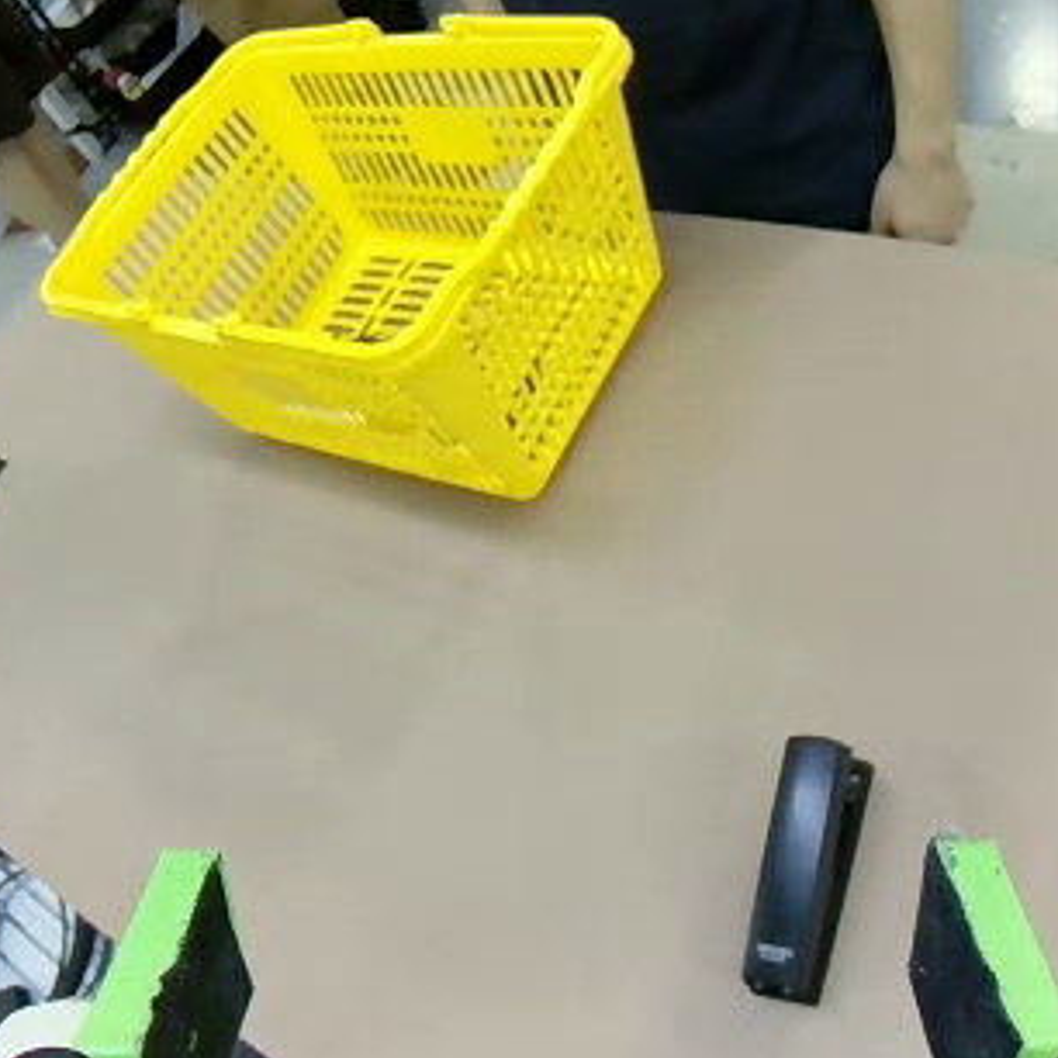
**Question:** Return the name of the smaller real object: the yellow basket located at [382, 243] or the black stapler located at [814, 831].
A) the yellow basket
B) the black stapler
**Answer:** B

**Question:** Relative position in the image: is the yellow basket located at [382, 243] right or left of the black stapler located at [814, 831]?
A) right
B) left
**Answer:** B

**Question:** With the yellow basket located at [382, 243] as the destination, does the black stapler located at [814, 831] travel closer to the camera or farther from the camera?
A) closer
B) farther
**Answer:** B

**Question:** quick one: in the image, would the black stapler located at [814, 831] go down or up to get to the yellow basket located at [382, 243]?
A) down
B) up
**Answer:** B

